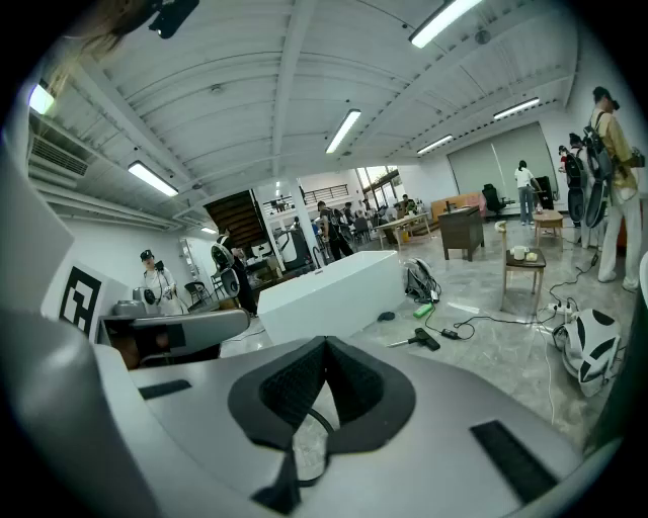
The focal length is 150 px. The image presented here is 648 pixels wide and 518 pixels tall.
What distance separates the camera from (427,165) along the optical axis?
14.570 feet

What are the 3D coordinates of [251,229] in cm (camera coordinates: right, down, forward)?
(-218.9, -91.6, 424.4)

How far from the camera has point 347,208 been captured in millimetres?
4461

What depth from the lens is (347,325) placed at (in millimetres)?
1338

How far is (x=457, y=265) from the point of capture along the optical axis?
1.832 metres

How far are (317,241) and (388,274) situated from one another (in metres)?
2.432

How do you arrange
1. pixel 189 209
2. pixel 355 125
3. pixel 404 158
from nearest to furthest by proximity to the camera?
pixel 355 125 → pixel 189 209 → pixel 404 158

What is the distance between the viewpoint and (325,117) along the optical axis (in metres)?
2.038

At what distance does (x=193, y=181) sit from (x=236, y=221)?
6.386 feet

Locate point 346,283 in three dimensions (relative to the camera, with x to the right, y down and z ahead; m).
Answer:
(0.186, 0.207, 1.304)

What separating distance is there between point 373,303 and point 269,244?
3.522 m

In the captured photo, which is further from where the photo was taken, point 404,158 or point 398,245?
point 404,158

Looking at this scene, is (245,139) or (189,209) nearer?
(245,139)

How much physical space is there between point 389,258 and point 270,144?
2.809 metres

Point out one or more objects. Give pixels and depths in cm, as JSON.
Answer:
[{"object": "nozzle", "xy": [429, 338], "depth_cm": 94.6}]

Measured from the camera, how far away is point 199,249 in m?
4.096

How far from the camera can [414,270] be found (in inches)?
59.05

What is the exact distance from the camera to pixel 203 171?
2.193m
